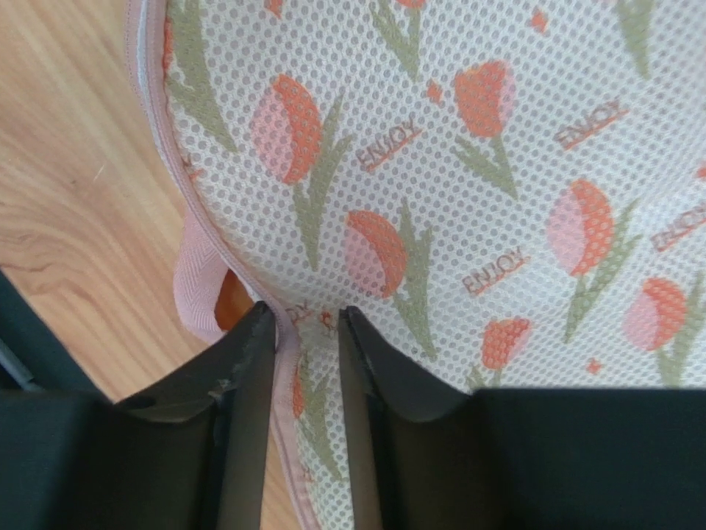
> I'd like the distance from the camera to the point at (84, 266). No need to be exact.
Roughly 0.16 m
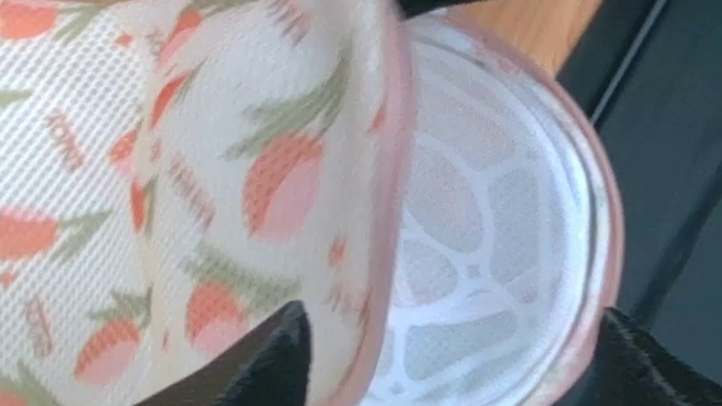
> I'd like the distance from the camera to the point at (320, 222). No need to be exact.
Roughly 0.19 m
